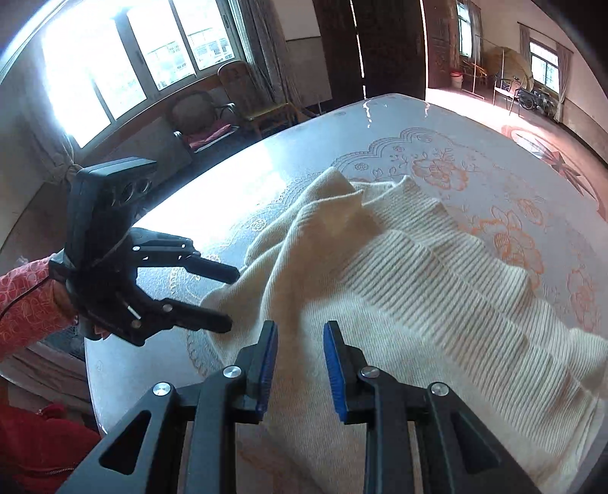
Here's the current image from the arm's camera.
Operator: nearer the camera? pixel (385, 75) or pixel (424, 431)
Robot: It's pixel (424, 431).
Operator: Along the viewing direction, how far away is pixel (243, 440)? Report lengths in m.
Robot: About 0.15 metres.
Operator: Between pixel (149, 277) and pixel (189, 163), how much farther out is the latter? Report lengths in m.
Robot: About 1.69 metres further away.
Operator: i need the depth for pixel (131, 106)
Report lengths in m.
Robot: Maybe 1.35 metres.
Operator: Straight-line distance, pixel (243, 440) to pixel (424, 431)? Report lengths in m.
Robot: Estimated: 0.15 metres.
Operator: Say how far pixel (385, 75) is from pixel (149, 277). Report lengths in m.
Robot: 3.34 metres or so.
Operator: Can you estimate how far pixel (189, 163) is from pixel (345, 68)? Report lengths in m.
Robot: approx 2.23 metres
